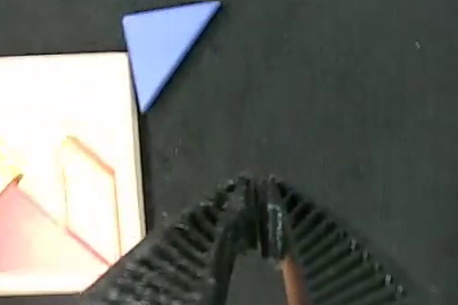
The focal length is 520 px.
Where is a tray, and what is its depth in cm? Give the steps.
Location: (2, 88)
Endpoints: (33, 56), (40, 294)
Size in pixels = sqrt((40 - 33)^2 + (294 - 56)^2) = 238 px
Physical size: about 12.5 cm
Depth = focal length * physical size / size in pixels = 520 * 12.5 / 238 = 27.3 cm
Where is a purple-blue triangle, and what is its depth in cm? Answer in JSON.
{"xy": [162, 41], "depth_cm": 25.5}
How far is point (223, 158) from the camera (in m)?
0.269
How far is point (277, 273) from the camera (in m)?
0.273
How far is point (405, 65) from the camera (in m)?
0.261
